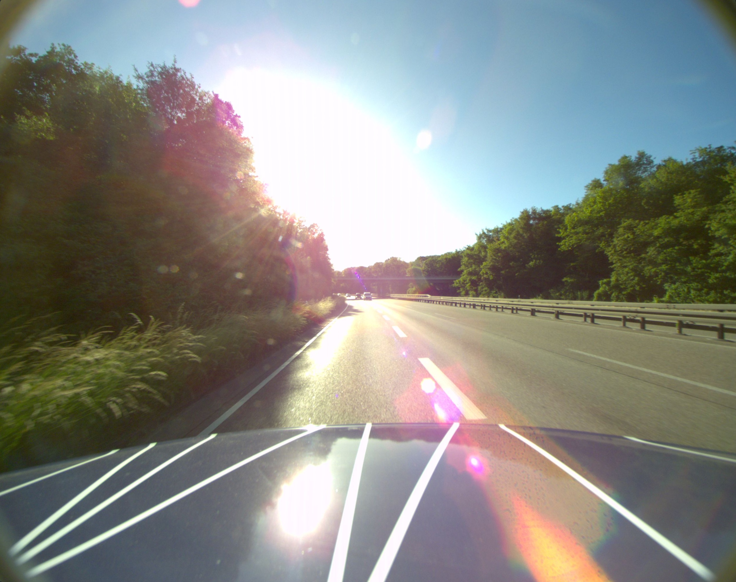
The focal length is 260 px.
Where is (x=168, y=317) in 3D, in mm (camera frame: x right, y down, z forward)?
(-6382, 758, 8220)

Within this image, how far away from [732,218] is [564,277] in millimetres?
21149

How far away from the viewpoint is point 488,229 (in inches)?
2263

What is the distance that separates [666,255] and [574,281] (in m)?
10.7

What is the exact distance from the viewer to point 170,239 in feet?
31.6

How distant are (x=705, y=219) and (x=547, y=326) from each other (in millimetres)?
24056

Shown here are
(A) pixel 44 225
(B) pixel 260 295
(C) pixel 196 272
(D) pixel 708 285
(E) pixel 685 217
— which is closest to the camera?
(A) pixel 44 225

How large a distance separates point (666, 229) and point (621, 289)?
681 cm

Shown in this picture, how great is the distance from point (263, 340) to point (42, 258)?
16.1ft

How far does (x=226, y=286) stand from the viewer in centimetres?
1285

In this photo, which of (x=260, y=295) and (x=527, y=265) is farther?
(x=527, y=265)

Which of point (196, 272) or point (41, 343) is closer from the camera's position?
point (41, 343)

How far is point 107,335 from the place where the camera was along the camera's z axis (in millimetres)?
6972

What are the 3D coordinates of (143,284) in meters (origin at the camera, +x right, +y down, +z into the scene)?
(-6.85, -0.30, 7.82)

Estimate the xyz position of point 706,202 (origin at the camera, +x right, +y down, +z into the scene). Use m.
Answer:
(28.65, -7.72, 21.96)

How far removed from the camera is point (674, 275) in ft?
70.9

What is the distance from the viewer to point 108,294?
6.83 metres

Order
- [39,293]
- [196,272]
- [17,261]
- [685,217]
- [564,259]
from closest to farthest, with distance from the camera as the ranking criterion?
[17,261] → [39,293] → [196,272] → [685,217] → [564,259]

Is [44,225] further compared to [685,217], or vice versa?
[685,217]

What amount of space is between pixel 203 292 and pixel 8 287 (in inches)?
240

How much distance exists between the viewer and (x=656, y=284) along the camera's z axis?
24020mm

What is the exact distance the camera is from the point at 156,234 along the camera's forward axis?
931 cm

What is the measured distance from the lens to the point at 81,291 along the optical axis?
21.6ft
